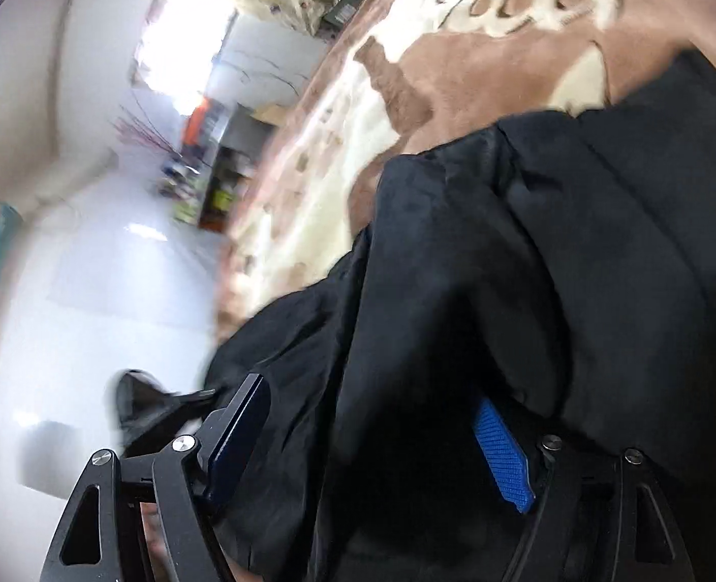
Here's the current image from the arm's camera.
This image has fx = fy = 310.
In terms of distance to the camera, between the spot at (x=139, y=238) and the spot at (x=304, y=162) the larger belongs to the spot at (x=139, y=238).
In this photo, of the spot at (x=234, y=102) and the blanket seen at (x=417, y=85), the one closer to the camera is the blanket seen at (x=417, y=85).
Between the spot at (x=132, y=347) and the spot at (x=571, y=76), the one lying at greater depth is the spot at (x=132, y=347).
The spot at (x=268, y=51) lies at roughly 127 centimetres from the camera.
